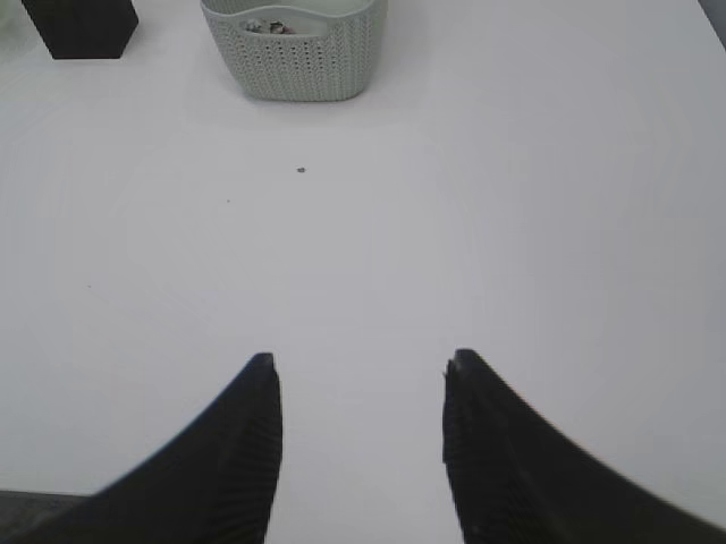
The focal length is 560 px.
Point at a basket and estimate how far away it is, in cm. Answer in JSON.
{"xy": [297, 47], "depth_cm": 45.4}
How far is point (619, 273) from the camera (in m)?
0.38
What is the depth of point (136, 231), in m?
0.43
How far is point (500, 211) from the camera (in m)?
0.42
